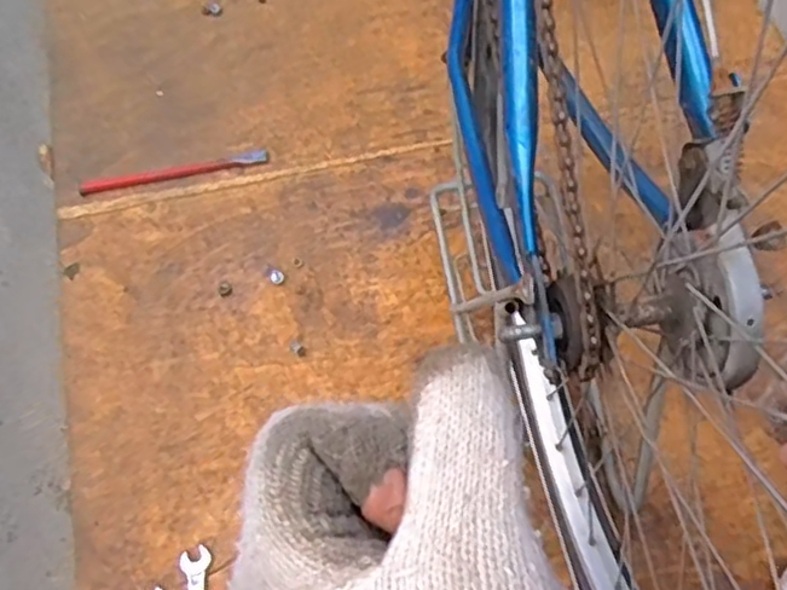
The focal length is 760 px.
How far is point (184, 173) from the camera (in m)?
0.954
